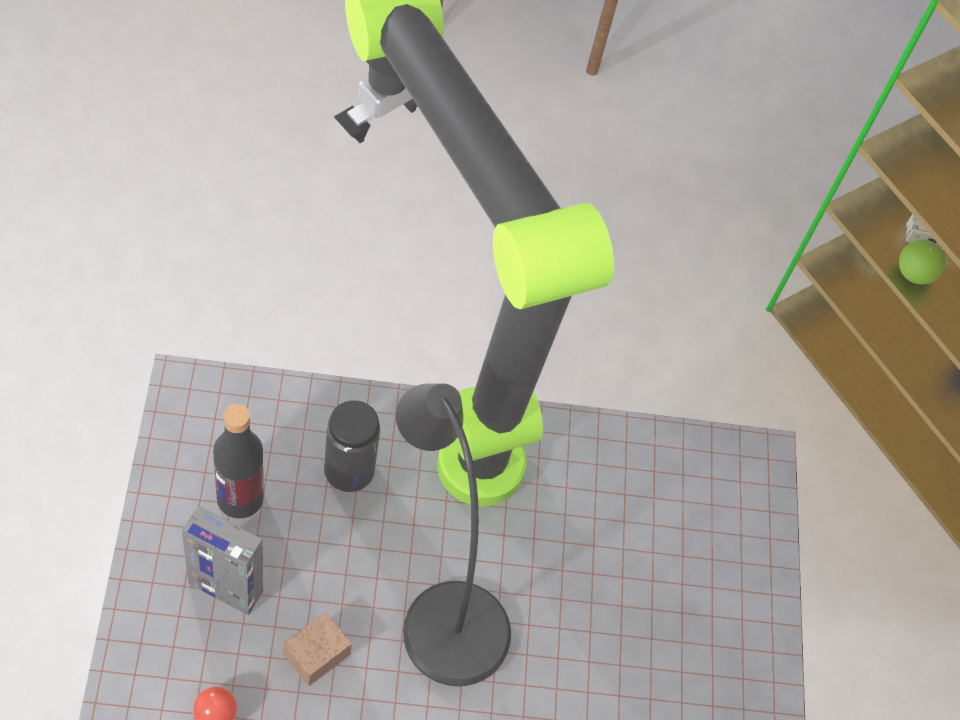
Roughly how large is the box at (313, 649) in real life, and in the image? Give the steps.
Actual size ≈ 7.0 cm
Edge pixels: (293, 666), (340, 630)
Size in pixels = √((340 - 293)² + (666 - 630)²) = 59 px
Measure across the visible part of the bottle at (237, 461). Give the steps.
Actual size ≈ 5.7 cm
Edge pixels: (214, 461), (262, 461)
Size in pixels = 262 - 214 = 48 px
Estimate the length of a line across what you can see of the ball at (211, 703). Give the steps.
Actual size ≈ 4.9 cm
Edge pixels: (194, 703), (236, 703)
Size in pixels = 236 - 194 = 42 px
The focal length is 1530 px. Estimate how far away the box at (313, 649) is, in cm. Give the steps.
Distance from the camera = focal length · actual size / size in pixels = 1530 · 7.0 / 59 = 181.5 cm
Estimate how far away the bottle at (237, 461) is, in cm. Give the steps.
Distance from the camera = focal length · actual size / size in pixels = 1530 · 5.7 / 48 = 181.7 cm
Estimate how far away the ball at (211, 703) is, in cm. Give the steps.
Distance from the camera = focal length · actual size / size in pixels = 1530 · 4.9 / 42 = 178.5 cm
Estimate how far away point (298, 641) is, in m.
1.848
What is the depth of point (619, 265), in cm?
327.4
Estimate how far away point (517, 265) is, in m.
1.516
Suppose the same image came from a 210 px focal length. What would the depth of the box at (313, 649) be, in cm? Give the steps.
Distance from the camera = focal length · actual size / size in pixels = 210 · 7.0 / 59 = 24.9 cm
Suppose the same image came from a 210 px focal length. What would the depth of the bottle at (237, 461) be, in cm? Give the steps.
Distance from the camera = focal length · actual size / size in pixels = 210 · 5.7 / 48 = 24.9 cm
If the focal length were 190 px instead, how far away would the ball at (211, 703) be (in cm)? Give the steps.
Distance from the camera = focal length · actual size / size in pixels = 190 · 4.9 / 42 = 22.2 cm
